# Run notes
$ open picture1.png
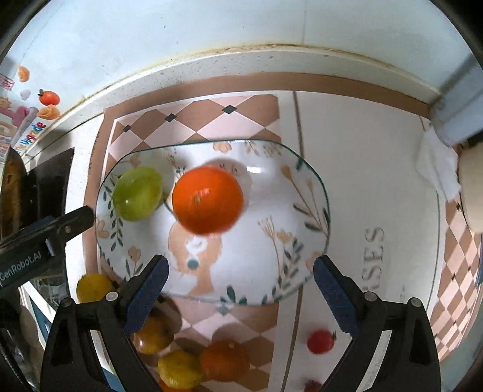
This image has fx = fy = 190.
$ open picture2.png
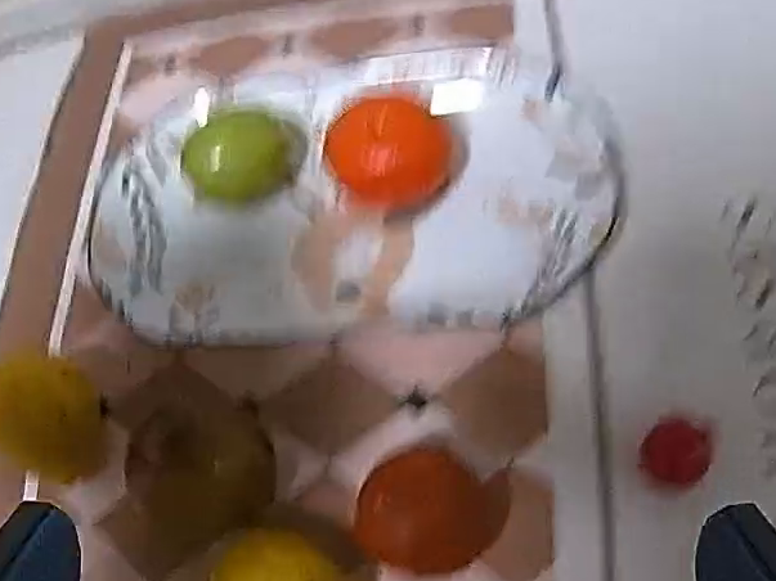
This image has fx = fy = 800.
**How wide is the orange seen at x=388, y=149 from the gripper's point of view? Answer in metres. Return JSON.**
{"result_m": 0.064}

